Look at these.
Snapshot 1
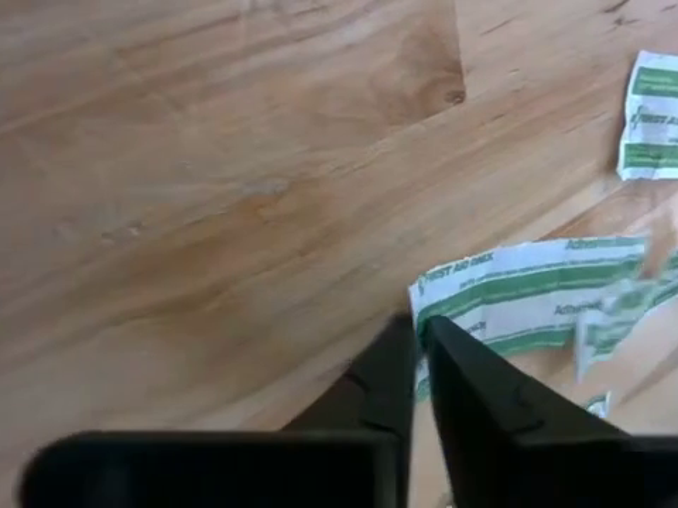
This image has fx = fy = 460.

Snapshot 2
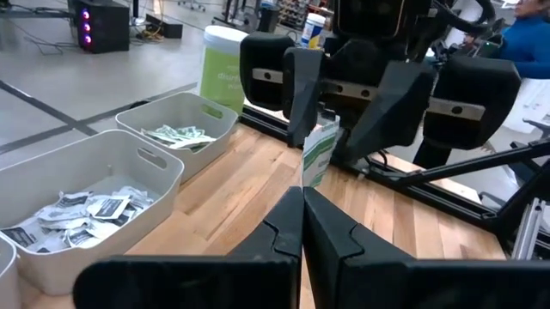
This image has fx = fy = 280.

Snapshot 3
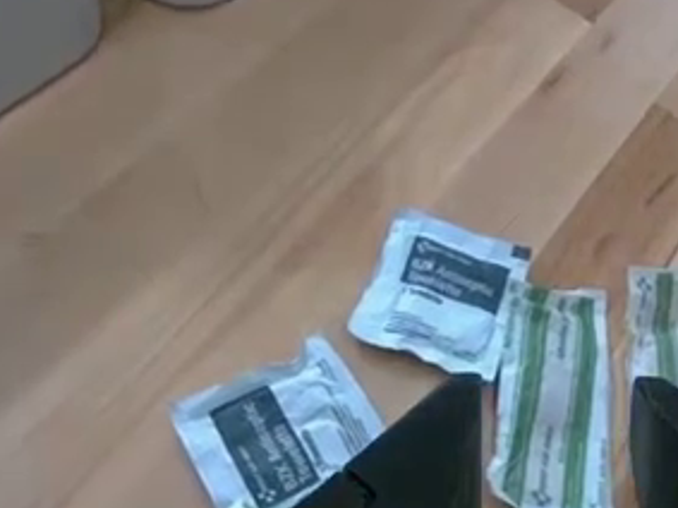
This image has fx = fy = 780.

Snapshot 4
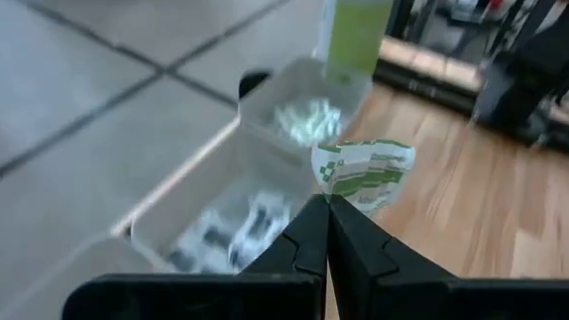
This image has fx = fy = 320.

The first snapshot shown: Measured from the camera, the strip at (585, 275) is 12.9 cm away.
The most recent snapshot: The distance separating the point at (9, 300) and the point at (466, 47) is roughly 286.7 cm.
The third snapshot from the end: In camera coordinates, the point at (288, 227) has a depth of 7.2 cm.
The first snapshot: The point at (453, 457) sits 7.6 cm from the camera.
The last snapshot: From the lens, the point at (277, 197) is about 43.2 cm away.
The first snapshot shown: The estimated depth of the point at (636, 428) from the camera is 19.4 cm.
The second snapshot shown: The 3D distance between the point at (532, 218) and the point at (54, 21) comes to 479.0 cm.
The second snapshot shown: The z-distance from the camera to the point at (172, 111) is 57.3 cm.
